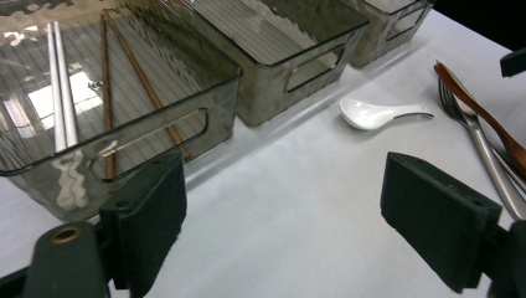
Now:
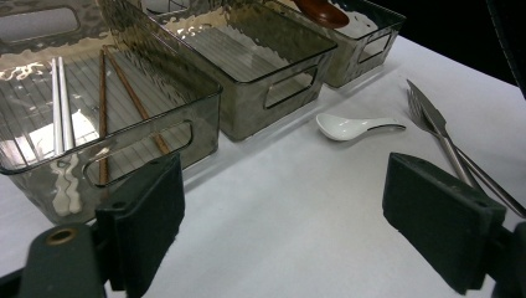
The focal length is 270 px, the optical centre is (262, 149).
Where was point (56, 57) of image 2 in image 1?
[51, 22]
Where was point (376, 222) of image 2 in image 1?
hidden
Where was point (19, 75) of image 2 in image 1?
[11, 41]
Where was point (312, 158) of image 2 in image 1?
[333, 148]
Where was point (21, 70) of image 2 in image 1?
[14, 35]
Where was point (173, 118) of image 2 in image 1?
[188, 106]
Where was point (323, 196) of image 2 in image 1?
[344, 192]
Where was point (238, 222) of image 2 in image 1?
[255, 219]
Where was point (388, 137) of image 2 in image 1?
[415, 126]
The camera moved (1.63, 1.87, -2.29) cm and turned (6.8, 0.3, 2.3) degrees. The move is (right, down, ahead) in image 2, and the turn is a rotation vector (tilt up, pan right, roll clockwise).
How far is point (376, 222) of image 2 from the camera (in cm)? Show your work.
In image 1: hidden, so can't triangulate
Depth by eye ~ 24.8 cm
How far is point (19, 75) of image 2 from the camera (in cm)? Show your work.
In image 1: (11, 41)
Lens distortion: small
With the camera's turn undone = (11, 41) rotated by (-6.8, -0.3, -2.3) degrees = (14, 86)
Disparity in y = 86 - 75 = 11 px
Pixels from centre = 86 - 149 = -63 px
Depth = (focal length * move down - pixels from centre * move ahead) / disparity = (270 * 1.87 - (-63) * (-2.29)) / 11 = (504.9 - 144.27) / 11 = 360.63 / 11 = 32.8 cm
